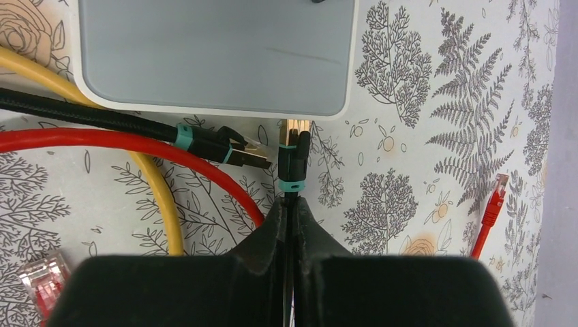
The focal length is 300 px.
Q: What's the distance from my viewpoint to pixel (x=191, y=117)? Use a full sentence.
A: Seen from the camera, pixel (x=191, y=117) lies at a depth of 12.5 cm.
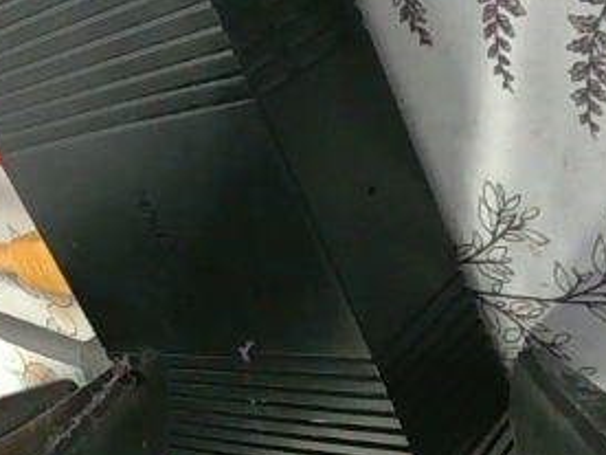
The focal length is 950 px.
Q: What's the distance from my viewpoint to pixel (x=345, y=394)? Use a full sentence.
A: Seen from the camera, pixel (x=345, y=394) lies at a depth of 13.8 cm.
